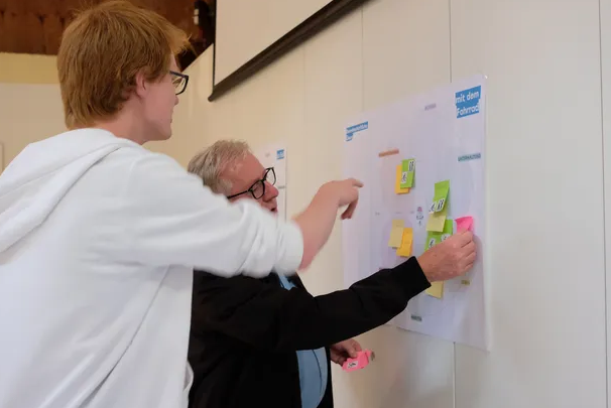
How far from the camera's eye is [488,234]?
114 centimetres

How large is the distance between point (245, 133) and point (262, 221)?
1580 millimetres

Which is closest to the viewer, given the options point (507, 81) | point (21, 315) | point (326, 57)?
point (21, 315)

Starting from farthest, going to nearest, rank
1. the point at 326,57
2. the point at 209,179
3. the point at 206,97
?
the point at 206,97 → the point at 326,57 → the point at 209,179

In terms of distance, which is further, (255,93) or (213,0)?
(213,0)

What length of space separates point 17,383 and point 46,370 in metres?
0.05

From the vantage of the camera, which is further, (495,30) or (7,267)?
(495,30)

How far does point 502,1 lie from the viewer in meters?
1.10

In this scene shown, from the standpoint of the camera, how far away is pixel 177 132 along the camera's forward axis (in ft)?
11.5

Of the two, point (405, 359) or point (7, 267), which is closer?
point (7, 267)

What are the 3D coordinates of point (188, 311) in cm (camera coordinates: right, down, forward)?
(-19, 17, 92)

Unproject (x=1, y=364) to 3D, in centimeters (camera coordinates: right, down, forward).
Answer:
(-46, 25, 88)

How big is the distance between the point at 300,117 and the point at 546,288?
109 centimetres

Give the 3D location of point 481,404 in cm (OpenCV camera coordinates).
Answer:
(36, 41, 116)

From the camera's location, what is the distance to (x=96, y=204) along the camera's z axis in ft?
2.68

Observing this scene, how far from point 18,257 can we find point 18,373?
0.56 ft

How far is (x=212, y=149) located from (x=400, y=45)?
0.53 m

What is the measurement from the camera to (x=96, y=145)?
2.77 feet

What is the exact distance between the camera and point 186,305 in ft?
3.02

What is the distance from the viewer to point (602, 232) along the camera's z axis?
91cm

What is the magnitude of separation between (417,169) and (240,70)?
1.23m

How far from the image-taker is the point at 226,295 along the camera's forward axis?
1144mm

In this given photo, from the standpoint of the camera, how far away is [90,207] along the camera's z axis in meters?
0.82
